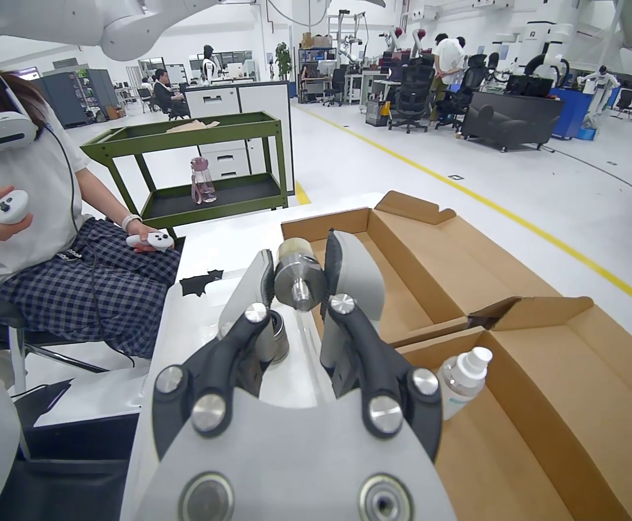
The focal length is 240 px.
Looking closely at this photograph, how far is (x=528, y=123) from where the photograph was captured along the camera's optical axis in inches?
113.47

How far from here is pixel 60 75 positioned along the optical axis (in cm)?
436.0

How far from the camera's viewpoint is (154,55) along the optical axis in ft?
17.417

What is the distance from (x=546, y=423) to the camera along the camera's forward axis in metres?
0.218

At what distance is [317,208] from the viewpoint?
697mm

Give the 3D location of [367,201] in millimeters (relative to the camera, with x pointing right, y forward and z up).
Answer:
(179, 703, 146)

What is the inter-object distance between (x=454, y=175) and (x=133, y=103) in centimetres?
709.8

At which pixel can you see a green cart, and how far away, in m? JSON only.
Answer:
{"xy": [186, 138], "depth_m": 0.864}

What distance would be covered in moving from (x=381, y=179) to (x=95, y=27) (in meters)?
2.384

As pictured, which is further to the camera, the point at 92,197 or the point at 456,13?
the point at 456,13

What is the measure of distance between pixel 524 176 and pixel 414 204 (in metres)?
2.860

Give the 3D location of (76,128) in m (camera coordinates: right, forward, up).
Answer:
(-5.137, 4.930, 2.741)

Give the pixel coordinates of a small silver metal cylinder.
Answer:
(296, 284)

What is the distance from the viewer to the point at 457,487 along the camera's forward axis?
0.223 m

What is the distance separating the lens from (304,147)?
11.265 feet

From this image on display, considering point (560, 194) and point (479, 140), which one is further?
point (479, 140)

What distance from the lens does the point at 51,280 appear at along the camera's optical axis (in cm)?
54.5

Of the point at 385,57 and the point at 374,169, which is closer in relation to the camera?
the point at 374,169

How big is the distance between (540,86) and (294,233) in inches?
174.08
